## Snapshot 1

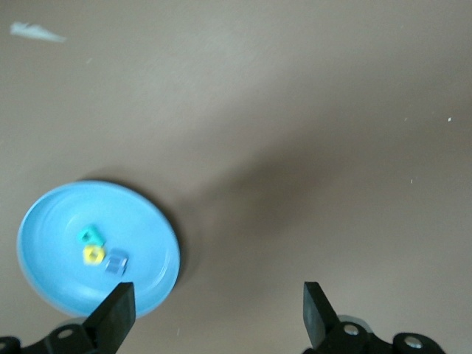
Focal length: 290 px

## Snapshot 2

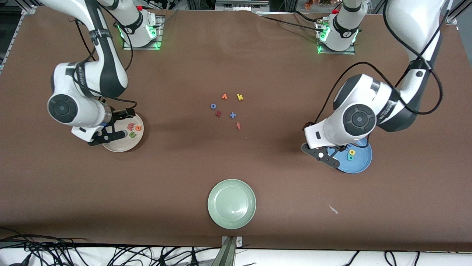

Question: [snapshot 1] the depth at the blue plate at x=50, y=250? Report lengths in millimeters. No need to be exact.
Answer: 369 millimetres

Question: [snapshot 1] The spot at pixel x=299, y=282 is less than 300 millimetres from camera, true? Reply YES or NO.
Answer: NO

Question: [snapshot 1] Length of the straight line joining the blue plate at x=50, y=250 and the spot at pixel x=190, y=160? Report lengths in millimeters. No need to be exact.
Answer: 219 millimetres

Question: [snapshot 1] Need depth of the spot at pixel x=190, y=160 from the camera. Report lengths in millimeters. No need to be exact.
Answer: 348 millimetres

